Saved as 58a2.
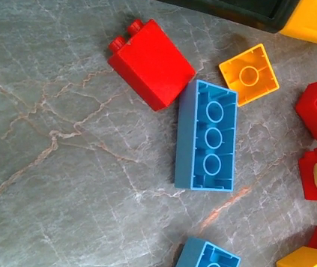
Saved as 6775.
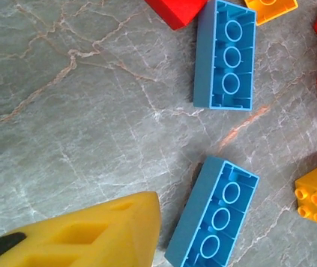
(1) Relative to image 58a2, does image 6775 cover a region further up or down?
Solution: down
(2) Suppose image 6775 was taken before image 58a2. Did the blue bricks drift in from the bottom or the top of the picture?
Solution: the top
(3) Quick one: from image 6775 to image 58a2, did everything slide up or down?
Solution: down
